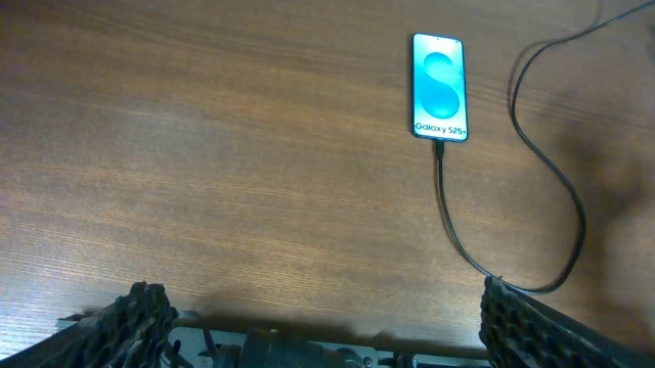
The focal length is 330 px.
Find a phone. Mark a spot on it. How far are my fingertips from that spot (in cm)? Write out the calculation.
Where the fingertips would meet: pixel (325, 302), depth ≈ 9.5 cm
Phone: pixel (440, 122), depth ≈ 43.2 cm
Forward = object depth - fingertip depth = 43.2 - 9.5 = 33.7 cm
Right of the fingertips ≈ 14.7 cm
Down from the fingertips ≈ -11.5 cm
Total distance = sqrt(forward^2 + right^2 + down^2) = sqrt(33.7^2 + 14.7^2 + (-11.5)^2) = 38.5 cm
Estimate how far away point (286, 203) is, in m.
0.38
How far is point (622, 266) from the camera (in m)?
0.43
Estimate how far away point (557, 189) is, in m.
0.44
